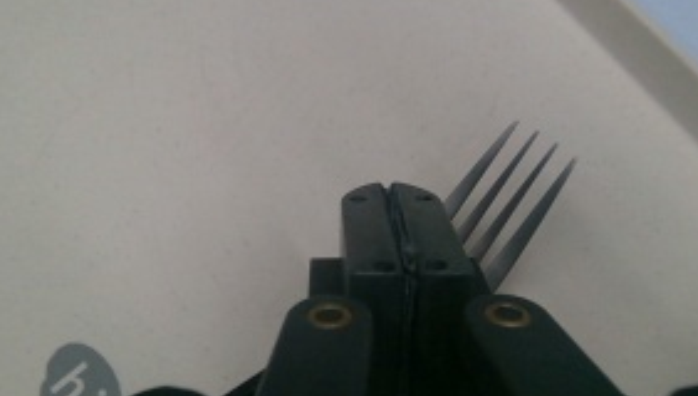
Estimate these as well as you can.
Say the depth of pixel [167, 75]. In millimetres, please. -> 167
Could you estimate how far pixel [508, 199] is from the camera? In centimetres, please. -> 15.2
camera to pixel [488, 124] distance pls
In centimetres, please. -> 16.0
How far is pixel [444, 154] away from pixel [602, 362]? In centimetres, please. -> 6.8
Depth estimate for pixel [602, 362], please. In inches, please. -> 5.3
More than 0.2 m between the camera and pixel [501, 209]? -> no
